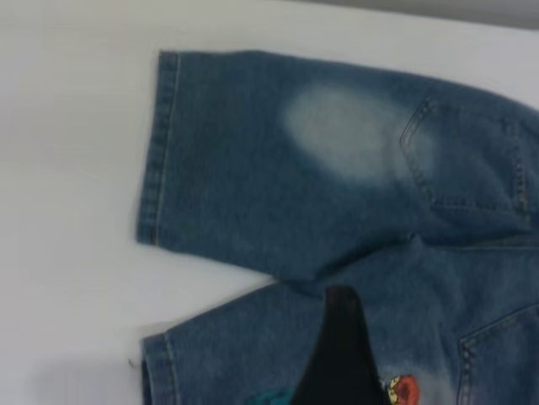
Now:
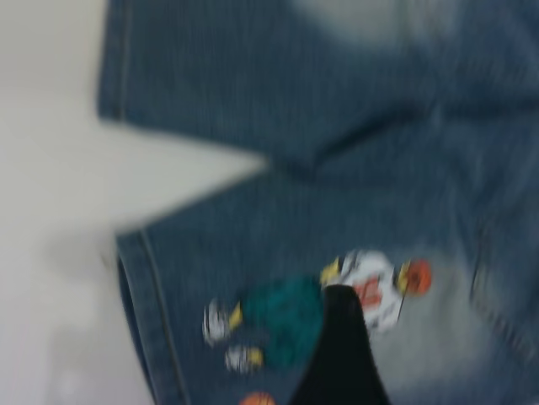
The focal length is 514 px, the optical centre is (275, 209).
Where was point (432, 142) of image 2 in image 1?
[416, 266]
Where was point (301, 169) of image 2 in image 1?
[303, 286]
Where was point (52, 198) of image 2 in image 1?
[91, 308]
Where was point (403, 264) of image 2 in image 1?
[393, 379]
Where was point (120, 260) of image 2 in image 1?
[144, 363]
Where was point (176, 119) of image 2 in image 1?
[199, 242]
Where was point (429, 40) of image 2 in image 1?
[412, 181]
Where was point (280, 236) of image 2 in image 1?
[284, 346]
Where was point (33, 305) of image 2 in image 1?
[66, 403]
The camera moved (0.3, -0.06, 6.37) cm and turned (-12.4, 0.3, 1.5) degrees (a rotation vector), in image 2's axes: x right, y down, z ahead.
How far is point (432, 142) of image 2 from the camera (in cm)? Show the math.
In image 1: (416, 266)
Lens distortion: small
With the camera's turn undone = (416, 266) rotated by (12.4, -0.3, -1.5) degrees = (413, 151)
Disparity in x = 413 - 432 = -19 px
Pixels from centre = 413 - 275 = 138 px
Depth = (focal length * move right - pixels from centre * move ahead) / disparity = (514 * 0.3 - 138 * 6.37) / (-19) = (154.2 - 879.06) / (-19) = -724.86 / (-19) = 38.2 cm
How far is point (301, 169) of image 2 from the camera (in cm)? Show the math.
In image 1: (303, 286)
Lens distortion: small
With the camera's turn undone = (303, 286) rotated by (12.4, -0.3, -1.5) degrees = (301, 173)
Disparity in y = 173 - 169 = 4 px, too small to triangulate
Estimated depth: about 36.7 cm
